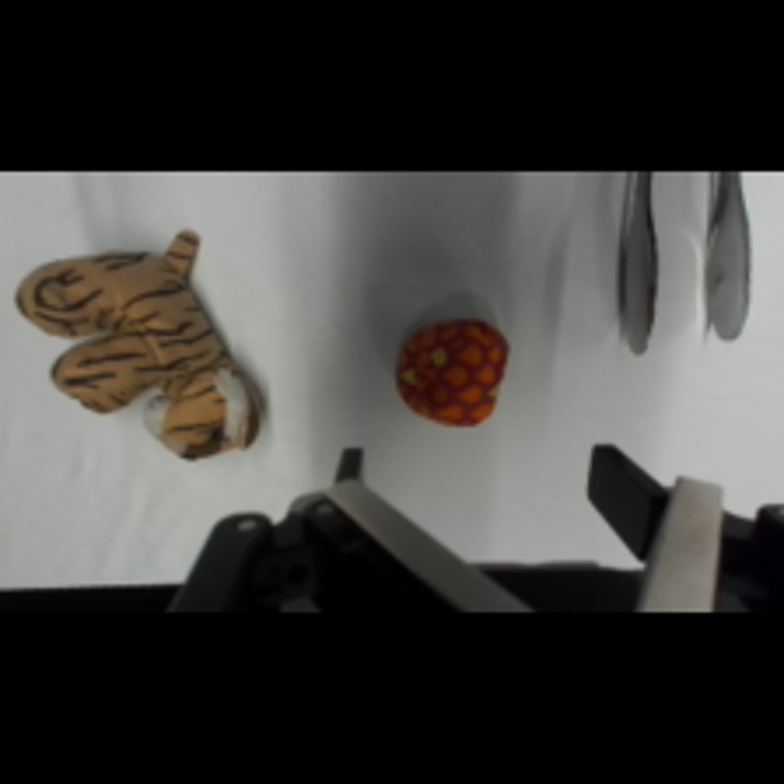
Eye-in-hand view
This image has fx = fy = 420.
Width-wise, the red ball comes in at 6 cm.
In the real scene, the tiger-striped tan soft toy located at (141, 344) and the red ball located at (453, 372) are separated by 17 cm, point to point.
The camera sees the tiger-striped tan soft toy at a depth of 22 cm.
